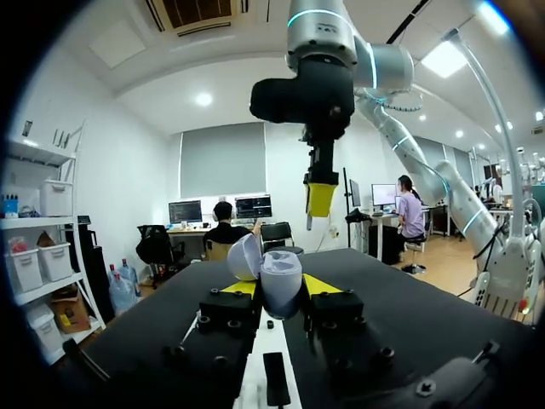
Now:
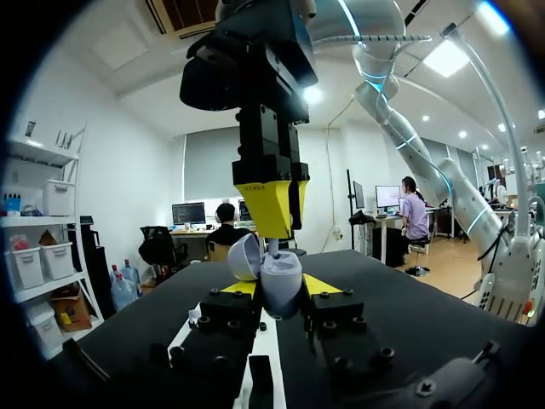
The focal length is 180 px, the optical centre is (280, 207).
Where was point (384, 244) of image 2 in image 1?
[380, 242]
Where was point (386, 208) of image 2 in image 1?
[382, 206]
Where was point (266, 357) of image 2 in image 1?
[279, 354]
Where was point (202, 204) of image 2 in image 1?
[198, 202]
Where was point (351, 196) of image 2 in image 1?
[347, 194]
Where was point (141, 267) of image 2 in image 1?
[139, 266]
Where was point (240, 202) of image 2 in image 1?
[237, 200]
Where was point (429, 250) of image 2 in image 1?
[425, 248]
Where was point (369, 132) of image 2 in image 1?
[365, 132]
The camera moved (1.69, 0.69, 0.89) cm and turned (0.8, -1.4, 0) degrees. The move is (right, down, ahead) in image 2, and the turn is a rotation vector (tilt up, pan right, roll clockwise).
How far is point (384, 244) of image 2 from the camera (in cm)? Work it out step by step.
Match in image 1: (380, 242)
Lens distortion: too large to triangulate
Depth by eye ≈ 209.5 cm
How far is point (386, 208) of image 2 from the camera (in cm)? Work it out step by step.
Match in image 1: (382, 206)
Lens distortion: too large to triangulate
Depth by eye ≈ 249.2 cm
